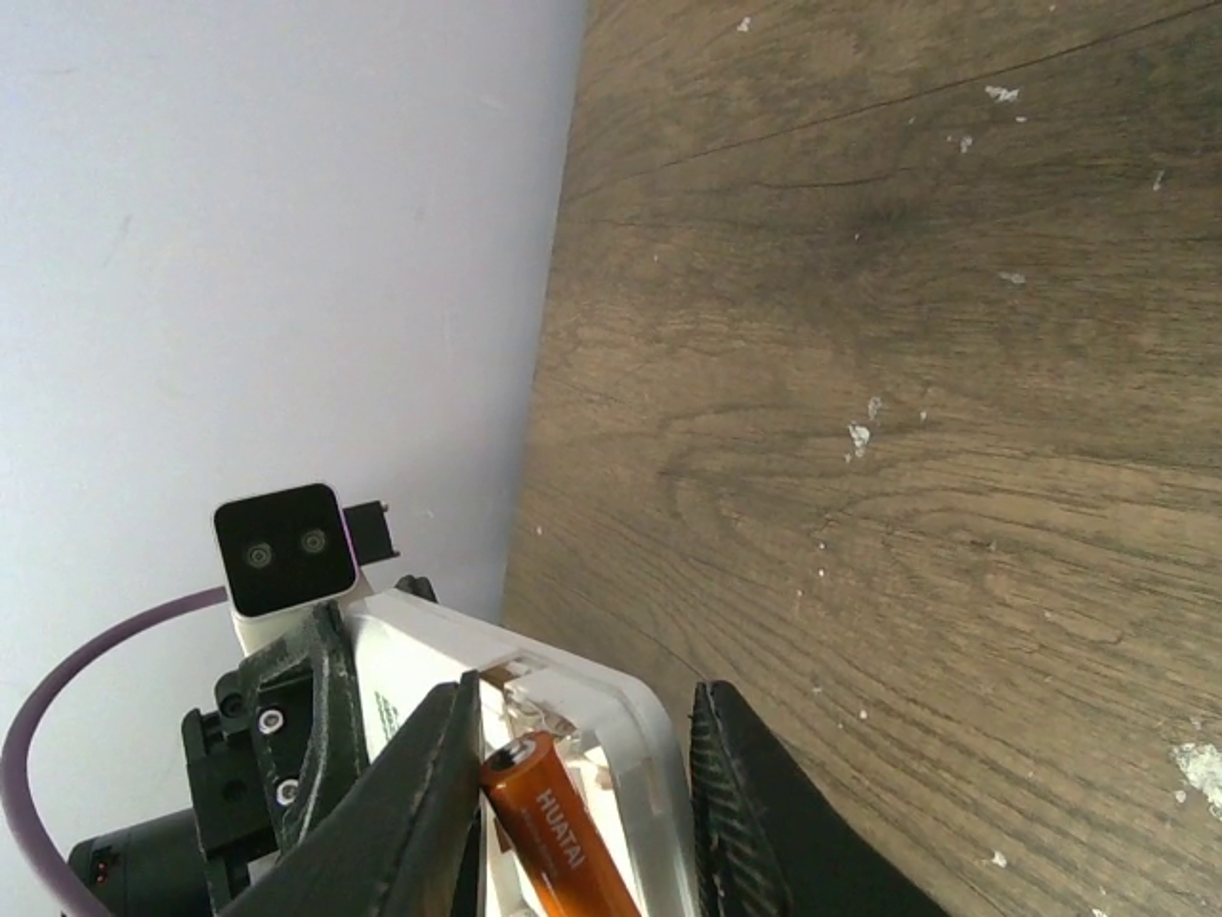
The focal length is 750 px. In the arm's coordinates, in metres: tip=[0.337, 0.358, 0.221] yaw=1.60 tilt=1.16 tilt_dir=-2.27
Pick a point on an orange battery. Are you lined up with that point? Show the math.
Orange battery: at (545, 820)
Where the gripper would land if it went straight down: (619, 727)
Error right in the image ≈ 0.008 m, after correcting for the viewing angle (in raw pixels, the point is left of the landing spot)
Error up in the image ≈ -0.008 m
Image right, in the arm's axes = (cos(yaw), sin(yaw)) = (cos(1.60), sin(1.60)) = (-0.029, 1.000)
Image up, in the arm's axes = (-sin(yaw), cos(yaw)) = (-1.000, -0.029)
Move = error right × image right + error up × image up = 0.008 × (-0.029, 1.000) + (-0.008) × (-1.000, -0.029) = (0.008, 0.008) m
Target = tip + move = (0.337, 0.358) + (0.008, 0.008) = (0.345, 0.366) m
Length of the move = √(0.008² + 0.008²) = 0.011 m
Lined up (within 0.02 m)? 0.011 < 0.02, so yes
